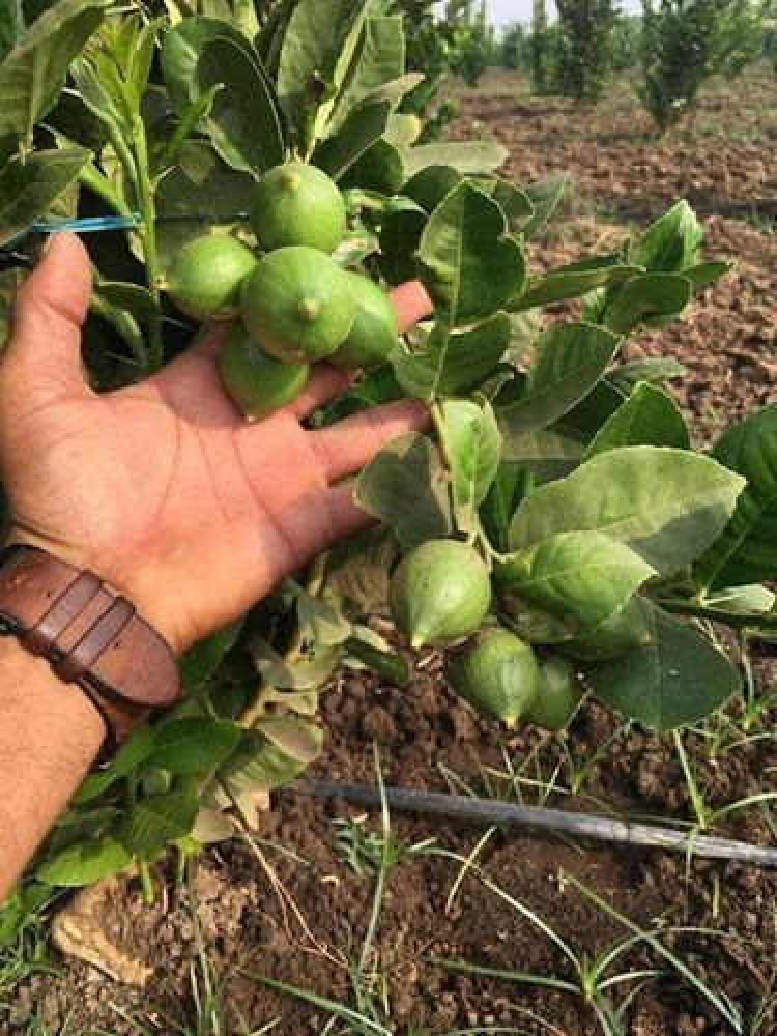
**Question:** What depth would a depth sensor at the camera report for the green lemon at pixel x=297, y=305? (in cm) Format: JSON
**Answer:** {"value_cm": 52.9}

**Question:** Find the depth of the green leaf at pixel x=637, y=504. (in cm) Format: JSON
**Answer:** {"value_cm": 54.5}

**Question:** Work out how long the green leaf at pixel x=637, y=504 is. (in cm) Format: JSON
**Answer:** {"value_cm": 7.7}

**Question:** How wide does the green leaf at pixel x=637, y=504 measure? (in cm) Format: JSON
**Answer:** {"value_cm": 4.1}

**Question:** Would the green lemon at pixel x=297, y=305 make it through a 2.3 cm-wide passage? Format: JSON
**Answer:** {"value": false}

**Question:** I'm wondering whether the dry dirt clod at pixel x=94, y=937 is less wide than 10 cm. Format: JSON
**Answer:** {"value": true}

